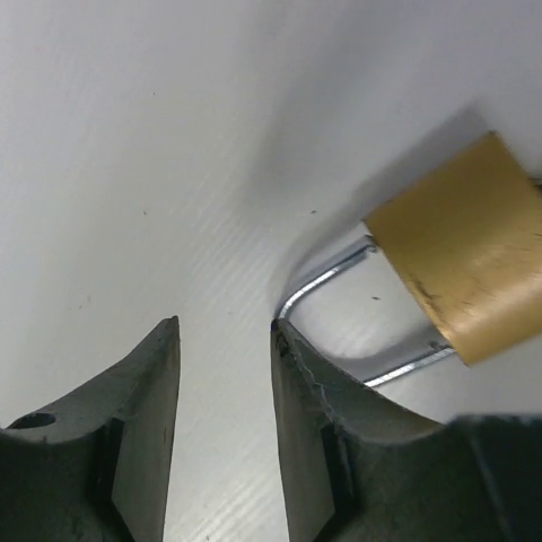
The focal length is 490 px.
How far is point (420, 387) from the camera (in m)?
0.197
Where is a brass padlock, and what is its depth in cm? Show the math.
Position in the image: (496, 270)
Endpoints: (423, 178), (530, 337)
Size in pixels = √((530 − 423)² + (337 − 178)²) = 192 px
Actual size ≈ 6.3 cm
Depth = focal length × actual size / size in pixels = 490 × 6.3 / 192 = 16.1 cm
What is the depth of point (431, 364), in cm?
19.3
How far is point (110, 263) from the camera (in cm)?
23.8
